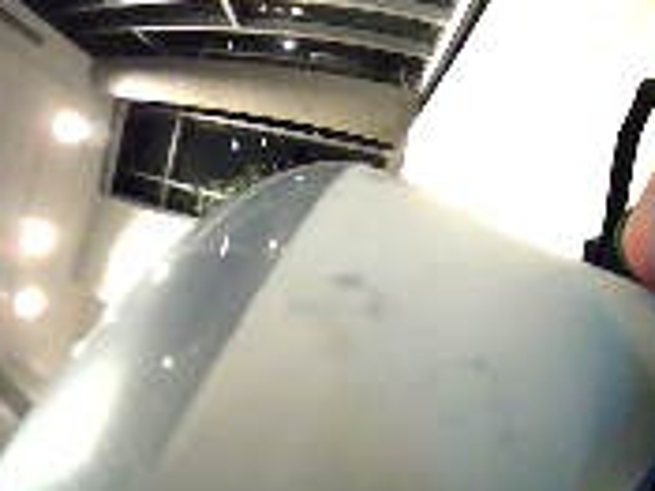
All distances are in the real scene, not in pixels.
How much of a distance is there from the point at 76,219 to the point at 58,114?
1.435 m

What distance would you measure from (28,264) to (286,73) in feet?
12.184

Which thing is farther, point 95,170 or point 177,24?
point 95,170

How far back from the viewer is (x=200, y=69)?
7.449 feet

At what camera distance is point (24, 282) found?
2336 millimetres

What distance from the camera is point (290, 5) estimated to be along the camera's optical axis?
1.792 metres

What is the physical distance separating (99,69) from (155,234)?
2.117m

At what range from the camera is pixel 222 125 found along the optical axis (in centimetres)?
338.2

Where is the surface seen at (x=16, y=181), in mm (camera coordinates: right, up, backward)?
(-3196, 476, -1885)

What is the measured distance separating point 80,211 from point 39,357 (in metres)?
2.255

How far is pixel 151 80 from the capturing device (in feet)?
7.461

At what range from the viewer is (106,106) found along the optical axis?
107.44 inches

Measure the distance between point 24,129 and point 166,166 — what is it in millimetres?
1851

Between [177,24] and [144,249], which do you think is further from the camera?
[144,249]

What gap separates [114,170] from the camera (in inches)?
123.79

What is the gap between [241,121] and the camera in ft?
10.807

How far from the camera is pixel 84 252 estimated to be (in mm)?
3160

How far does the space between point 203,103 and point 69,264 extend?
291.5 centimetres

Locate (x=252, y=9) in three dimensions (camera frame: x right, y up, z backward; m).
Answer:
(-0.579, 1.972, -1.852)

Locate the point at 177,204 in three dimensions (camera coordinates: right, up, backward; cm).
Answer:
(-193.8, 48.7, -342.8)
